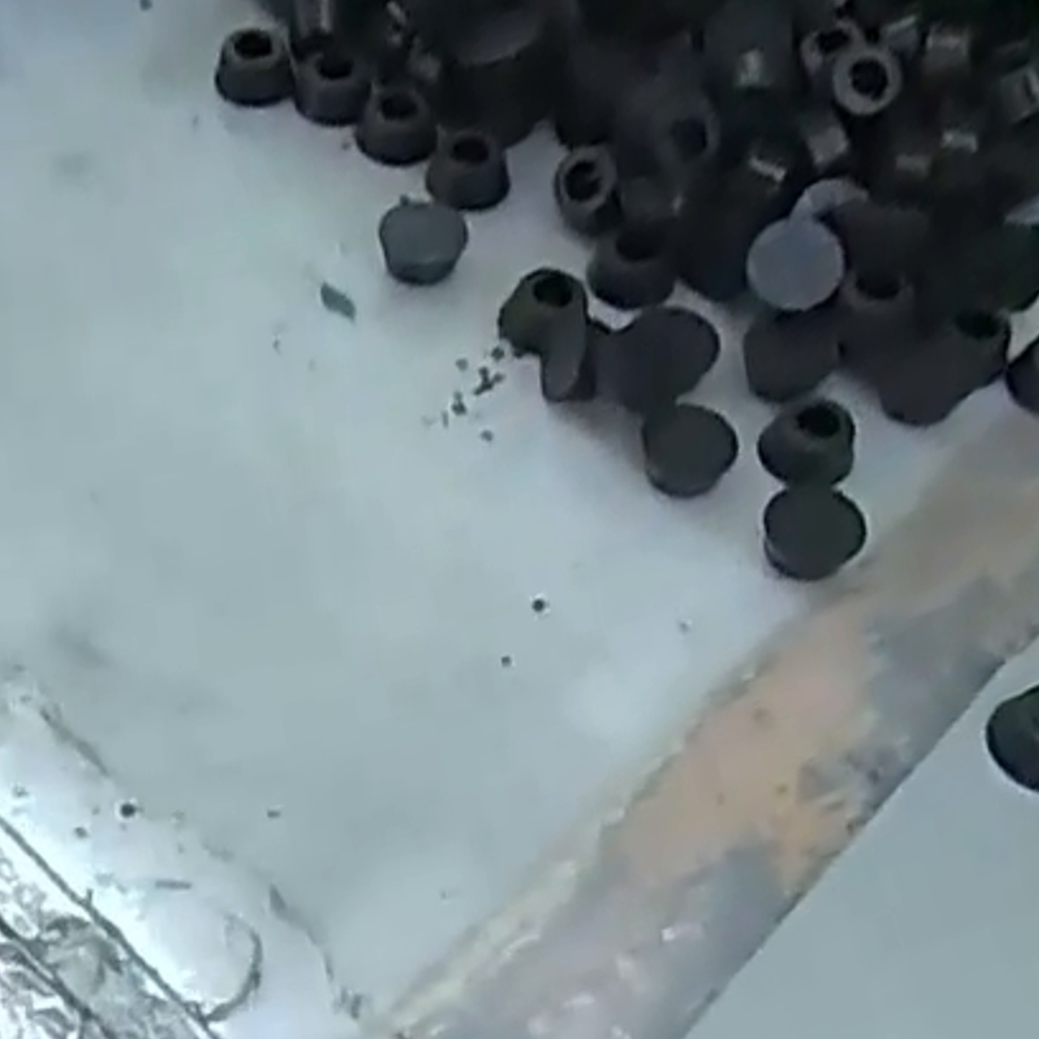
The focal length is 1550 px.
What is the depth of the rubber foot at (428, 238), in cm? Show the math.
Endpoints: (378, 238), (468, 238)
Physical size ≈ 2.6 cm
Size in the image = 468 − 378 = 90 px
Depth = focal length × physical size / size in the image = 1550 × 2.6 / 90 = 44.8 cm
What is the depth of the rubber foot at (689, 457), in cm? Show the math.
Endpoints: (641, 449), (738, 449)
Physical size ≈ 2.6 cm
Size in the image = 738 − 641 = 97 px
Depth = focal length × physical size / size in the image = 1550 × 2.6 / 97 = 41.5 cm
